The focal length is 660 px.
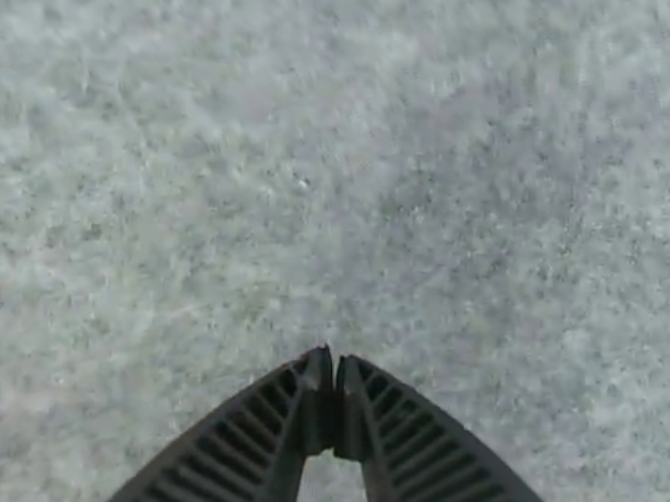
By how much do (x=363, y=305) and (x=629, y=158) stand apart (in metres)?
0.099

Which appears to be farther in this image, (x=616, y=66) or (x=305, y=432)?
(x=616, y=66)

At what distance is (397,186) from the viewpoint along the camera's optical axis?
206 millimetres

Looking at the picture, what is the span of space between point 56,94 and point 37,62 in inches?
0.43

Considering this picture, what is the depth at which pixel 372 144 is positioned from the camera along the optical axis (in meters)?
0.206

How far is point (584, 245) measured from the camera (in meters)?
0.211

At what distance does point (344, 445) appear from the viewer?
0.122 m

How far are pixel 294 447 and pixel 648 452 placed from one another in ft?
0.480

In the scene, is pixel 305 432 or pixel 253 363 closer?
pixel 305 432

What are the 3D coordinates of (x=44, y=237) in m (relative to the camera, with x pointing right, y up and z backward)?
(-0.084, 0.004, -0.198)

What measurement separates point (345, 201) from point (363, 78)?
39mm

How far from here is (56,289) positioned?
0.197m

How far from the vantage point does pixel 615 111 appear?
21.4cm

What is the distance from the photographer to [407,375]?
203 mm

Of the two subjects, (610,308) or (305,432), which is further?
(610,308)

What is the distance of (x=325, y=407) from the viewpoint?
0.404ft

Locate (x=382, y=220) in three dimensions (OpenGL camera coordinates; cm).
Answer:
(1.5, 1.0, -20.5)

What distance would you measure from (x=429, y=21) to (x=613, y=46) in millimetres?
62

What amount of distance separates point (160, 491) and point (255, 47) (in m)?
0.148

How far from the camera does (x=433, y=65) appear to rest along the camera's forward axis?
21.0 cm

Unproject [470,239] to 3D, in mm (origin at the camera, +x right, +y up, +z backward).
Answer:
(43, 4, -208)
